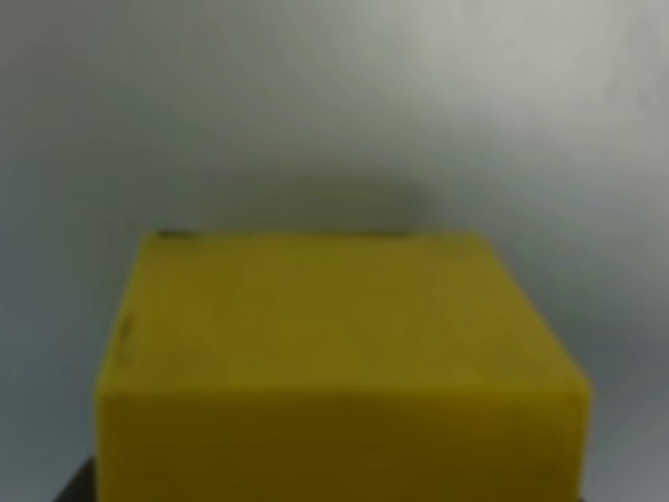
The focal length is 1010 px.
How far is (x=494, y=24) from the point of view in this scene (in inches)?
5.60

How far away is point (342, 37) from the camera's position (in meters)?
0.141

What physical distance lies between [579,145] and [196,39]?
57mm

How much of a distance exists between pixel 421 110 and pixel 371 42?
1.2 centimetres

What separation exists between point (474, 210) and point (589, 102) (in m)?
0.022

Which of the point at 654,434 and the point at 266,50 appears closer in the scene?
the point at 266,50

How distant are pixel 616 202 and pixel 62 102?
82mm

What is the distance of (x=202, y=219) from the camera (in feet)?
0.486

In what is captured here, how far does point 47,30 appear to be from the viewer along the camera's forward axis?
0.138 metres

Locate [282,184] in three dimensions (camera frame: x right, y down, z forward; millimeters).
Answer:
(-7, -10, 147)

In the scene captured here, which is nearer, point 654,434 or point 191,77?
point 191,77

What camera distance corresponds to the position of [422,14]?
0.141 meters

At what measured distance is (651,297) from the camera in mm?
158

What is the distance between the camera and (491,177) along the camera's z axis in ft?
0.488

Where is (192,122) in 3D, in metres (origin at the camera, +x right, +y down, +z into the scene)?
(-0.020, -0.018, 0.143)

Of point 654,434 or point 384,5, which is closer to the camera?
point 384,5

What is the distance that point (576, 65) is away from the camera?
0.145 meters

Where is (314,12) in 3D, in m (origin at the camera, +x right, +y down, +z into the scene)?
(-0.003, -0.033, 0.140)

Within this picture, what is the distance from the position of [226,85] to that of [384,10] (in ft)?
0.080

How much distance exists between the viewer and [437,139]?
146 mm
